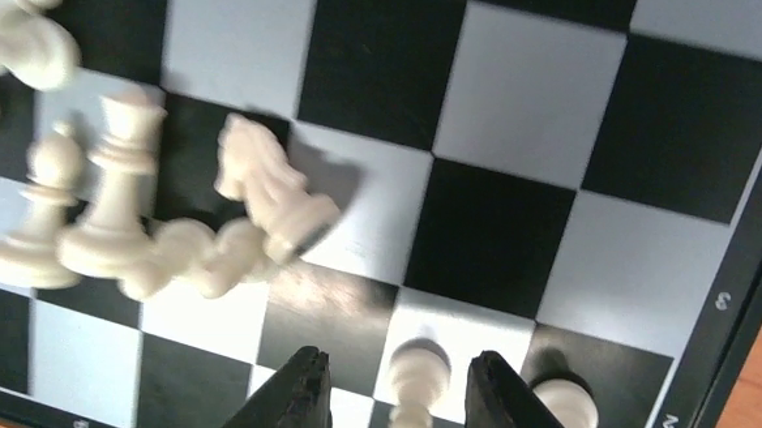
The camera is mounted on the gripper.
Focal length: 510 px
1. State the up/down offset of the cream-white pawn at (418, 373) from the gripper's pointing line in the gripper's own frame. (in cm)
Down by 1.7cm
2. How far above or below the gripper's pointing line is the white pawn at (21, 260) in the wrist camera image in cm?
Up by 0.9cm
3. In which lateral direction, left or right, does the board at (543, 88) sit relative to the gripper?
Right
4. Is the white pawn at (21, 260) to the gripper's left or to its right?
Left
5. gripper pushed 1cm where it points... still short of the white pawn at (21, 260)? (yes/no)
Yes
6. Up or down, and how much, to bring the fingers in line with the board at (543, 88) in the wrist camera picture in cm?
Up by 4.5cm
